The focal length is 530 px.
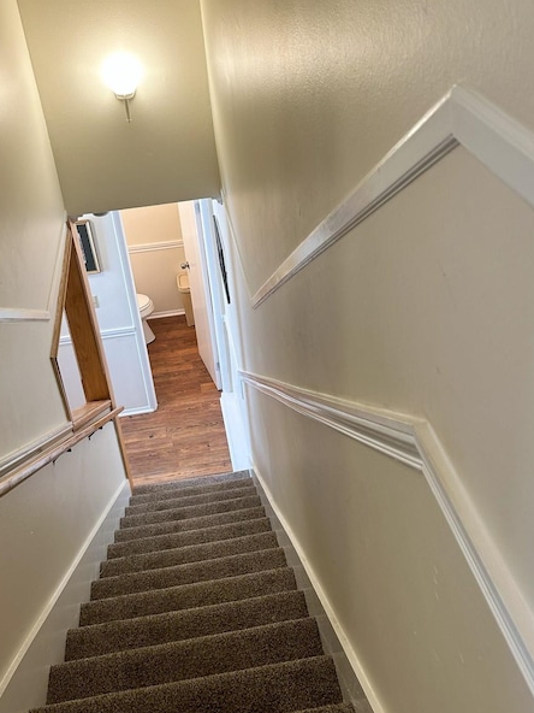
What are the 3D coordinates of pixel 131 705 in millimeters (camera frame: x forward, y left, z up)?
(1684, 413, -1049)

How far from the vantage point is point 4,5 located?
2674 millimetres

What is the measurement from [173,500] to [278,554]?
58.1 inches

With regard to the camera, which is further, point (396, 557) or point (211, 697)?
point (211, 697)

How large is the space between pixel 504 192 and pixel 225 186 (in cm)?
312

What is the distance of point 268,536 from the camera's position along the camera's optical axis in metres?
2.75

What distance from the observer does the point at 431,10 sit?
1.98 feet

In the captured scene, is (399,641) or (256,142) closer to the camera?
(399,641)

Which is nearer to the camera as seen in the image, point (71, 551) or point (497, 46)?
point (497, 46)

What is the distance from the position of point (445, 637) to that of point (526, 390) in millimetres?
526

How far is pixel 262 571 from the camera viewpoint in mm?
2420

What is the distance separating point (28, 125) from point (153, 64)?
98 centimetres

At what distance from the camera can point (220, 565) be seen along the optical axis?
2.55 m

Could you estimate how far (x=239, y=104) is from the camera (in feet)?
7.23

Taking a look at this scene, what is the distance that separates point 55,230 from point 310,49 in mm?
2512

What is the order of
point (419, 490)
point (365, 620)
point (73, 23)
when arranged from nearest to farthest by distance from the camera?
1. point (419, 490)
2. point (365, 620)
3. point (73, 23)

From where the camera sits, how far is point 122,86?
3.30 meters

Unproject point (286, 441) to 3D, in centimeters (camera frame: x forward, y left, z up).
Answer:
(232, -8, -36)

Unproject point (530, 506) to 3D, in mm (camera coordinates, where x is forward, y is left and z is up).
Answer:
(584, -279, -156)

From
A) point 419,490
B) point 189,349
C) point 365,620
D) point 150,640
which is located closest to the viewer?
point 419,490

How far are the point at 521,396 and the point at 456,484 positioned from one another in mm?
211

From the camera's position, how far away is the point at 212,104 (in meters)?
3.40

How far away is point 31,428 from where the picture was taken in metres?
2.20
